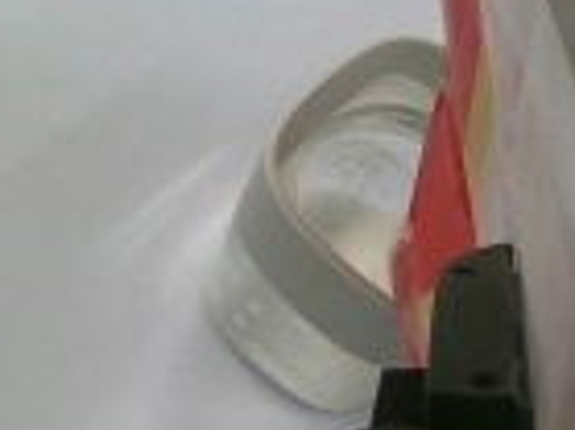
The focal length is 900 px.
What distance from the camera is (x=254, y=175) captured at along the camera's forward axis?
0.233 m

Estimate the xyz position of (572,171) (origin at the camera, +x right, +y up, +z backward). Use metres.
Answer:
(0.031, 0.005, -0.094)

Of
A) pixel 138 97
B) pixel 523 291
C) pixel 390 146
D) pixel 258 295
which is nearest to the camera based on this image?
pixel 523 291

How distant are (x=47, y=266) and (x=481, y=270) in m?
0.221

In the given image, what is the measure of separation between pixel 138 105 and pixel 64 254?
6.2 cm

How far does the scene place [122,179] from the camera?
1.068 feet

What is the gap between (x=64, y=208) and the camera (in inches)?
12.47

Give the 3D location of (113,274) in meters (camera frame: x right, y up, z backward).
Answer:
(-0.055, -0.020, -0.311)

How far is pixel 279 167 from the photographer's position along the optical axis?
0.742ft

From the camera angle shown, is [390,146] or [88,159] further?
[88,159]

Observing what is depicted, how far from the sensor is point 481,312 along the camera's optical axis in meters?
0.095

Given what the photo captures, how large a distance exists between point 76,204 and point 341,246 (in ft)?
0.291

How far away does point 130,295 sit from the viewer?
309 millimetres

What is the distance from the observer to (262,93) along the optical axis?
0.352 m

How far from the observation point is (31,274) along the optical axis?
305mm

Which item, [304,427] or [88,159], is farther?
[88,159]

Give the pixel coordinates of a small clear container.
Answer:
(328, 254)

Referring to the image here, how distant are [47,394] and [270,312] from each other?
0.080m
